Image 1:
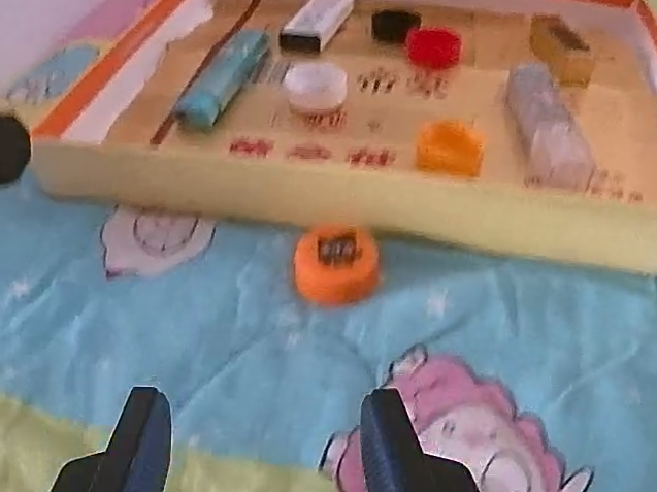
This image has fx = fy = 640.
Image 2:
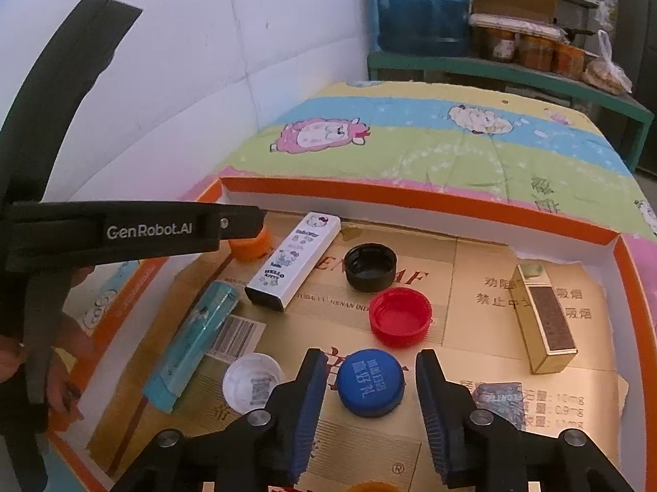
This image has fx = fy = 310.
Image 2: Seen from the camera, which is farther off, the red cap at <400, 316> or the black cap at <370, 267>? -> black cap
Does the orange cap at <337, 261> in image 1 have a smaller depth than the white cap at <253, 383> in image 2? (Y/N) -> N
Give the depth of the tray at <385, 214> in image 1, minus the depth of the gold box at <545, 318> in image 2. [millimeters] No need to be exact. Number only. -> 99
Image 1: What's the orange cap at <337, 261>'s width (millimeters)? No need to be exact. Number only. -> 30
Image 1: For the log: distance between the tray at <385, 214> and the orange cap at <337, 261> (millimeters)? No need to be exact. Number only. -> 28
